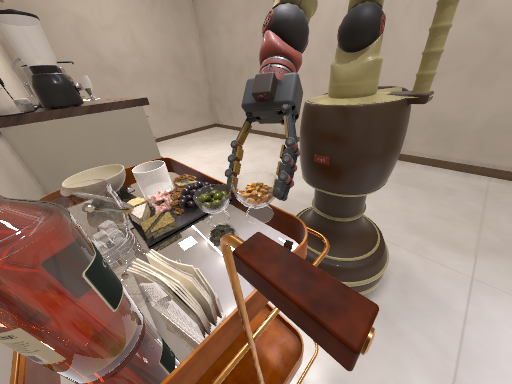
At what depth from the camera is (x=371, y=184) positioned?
27.69 inches

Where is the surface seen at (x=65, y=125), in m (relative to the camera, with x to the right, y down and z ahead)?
(-0.930, -0.325, 0.943)

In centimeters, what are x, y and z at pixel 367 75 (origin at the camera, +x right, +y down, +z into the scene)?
(34.7, -36.2, 60.1)

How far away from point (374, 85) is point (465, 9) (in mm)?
1783

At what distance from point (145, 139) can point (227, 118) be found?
3.273 metres

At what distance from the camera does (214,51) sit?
364.2cm

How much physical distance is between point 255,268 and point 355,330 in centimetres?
5.3

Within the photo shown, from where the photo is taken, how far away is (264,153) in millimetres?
2760

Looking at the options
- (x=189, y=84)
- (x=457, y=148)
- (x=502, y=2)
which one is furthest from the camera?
(x=189, y=84)

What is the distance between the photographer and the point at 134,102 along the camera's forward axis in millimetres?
1099

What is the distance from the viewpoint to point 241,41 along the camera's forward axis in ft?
10.139

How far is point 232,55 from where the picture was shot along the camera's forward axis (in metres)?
3.353

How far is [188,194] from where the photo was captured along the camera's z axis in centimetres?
46.7

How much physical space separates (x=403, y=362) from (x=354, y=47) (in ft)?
3.651

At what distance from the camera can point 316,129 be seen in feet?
2.225

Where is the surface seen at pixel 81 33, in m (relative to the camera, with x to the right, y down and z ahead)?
(-2.493, -2.264, 2.760)

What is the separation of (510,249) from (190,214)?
171.2 centimetres

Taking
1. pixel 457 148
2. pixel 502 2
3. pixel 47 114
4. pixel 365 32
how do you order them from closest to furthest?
pixel 365 32, pixel 47 114, pixel 502 2, pixel 457 148

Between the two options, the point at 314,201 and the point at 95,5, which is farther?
the point at 95,5

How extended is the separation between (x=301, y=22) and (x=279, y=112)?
15.1 cm

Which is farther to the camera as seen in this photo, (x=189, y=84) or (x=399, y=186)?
(x=189, y=84)

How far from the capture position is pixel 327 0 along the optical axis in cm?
205.1

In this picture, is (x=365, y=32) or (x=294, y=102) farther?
(x=365, y=32)
